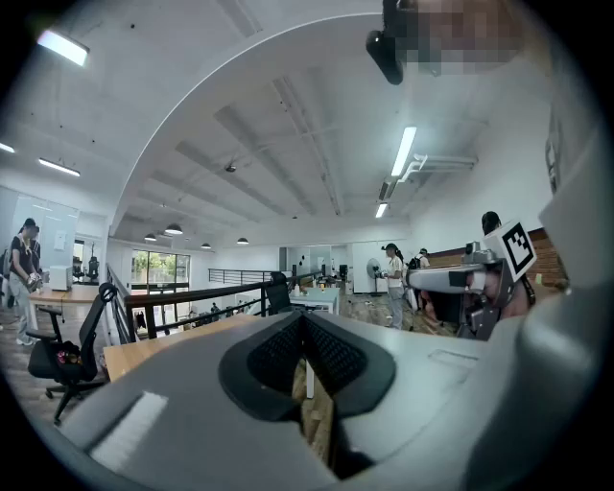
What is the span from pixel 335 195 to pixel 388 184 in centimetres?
182.5

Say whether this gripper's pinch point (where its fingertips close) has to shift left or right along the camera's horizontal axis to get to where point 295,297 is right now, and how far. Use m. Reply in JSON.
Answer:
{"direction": "left", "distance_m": 0.131}

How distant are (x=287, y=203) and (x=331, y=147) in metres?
3.177

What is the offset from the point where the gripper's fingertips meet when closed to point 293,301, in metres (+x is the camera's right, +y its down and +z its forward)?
(-0.169, 0.810, 1.936)

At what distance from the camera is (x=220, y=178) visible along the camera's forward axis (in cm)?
358.9

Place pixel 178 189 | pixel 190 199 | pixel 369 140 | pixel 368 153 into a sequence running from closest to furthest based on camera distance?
pixel 369 140, pixel 368 153, pixel 178 189, pixel 190 199

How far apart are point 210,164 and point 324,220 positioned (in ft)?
15.651

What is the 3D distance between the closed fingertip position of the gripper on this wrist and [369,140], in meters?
3.263

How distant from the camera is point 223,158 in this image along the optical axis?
9.443ft

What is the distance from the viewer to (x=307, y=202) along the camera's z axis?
17.882 ft

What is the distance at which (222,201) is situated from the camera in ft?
15.690

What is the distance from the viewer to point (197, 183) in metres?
3.574

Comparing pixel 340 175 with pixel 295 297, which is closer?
pixel 295 297

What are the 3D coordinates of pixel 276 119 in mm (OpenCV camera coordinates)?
(-471, -2156, 2033)

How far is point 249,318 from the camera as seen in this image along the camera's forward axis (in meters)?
1.182

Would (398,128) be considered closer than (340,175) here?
Yes

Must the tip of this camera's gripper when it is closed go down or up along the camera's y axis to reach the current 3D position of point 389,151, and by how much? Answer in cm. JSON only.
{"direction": "up", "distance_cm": 201.4}

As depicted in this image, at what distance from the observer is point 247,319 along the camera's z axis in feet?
3.769

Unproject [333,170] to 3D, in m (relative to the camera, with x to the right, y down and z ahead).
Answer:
(0.712, -1.777, 3.249)

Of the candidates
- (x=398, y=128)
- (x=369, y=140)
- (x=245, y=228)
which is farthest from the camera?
(x=245, y=228)

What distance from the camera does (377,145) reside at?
2408mm

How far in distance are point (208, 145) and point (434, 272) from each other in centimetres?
379.4

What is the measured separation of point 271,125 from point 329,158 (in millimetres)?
1375

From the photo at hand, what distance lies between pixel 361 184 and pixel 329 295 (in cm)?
335.1

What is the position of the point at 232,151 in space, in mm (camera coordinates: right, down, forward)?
(-1587, -2040, 2717)

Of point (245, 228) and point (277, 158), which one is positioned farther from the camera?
point (245, 228)

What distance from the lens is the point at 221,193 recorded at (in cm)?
429.4
